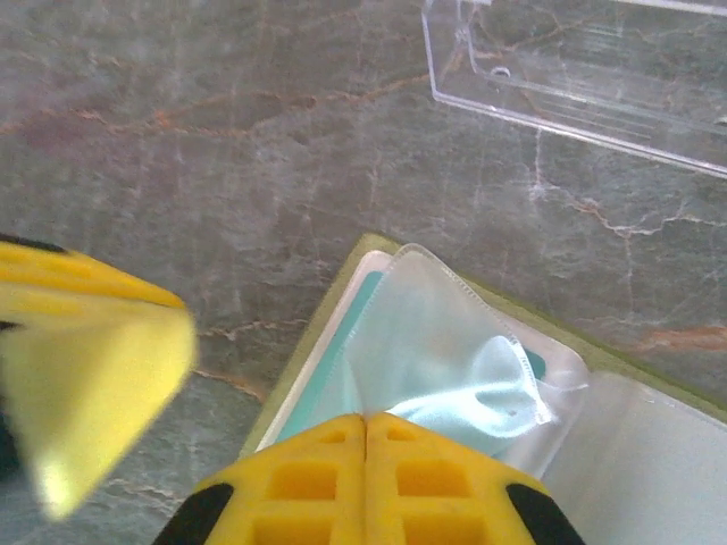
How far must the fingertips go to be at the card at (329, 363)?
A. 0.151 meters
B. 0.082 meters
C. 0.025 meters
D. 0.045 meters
D

